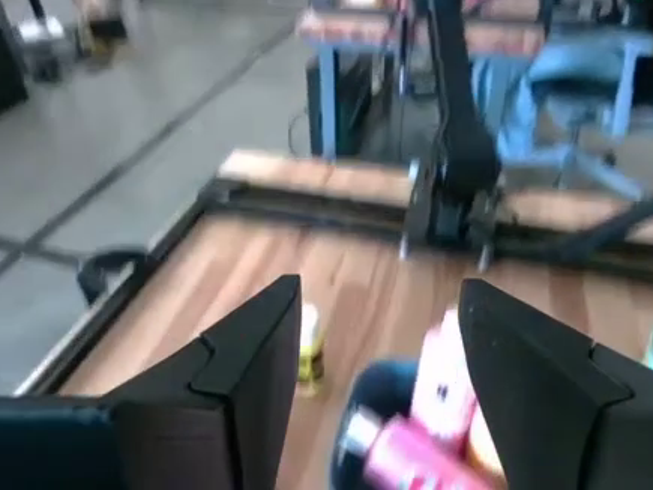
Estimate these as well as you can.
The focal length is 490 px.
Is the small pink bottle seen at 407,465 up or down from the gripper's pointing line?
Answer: Down.
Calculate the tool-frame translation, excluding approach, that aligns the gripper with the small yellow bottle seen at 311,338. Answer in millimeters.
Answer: Left 37 millimeters, down 200 millimeters.
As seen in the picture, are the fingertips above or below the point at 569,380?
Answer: Above.
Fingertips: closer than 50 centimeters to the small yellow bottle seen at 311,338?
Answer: Yes.
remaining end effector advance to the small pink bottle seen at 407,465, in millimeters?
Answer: 184 millimeters.
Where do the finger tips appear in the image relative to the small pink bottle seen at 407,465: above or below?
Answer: Above.
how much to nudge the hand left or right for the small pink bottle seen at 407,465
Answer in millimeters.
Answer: Right 40 millimeters.
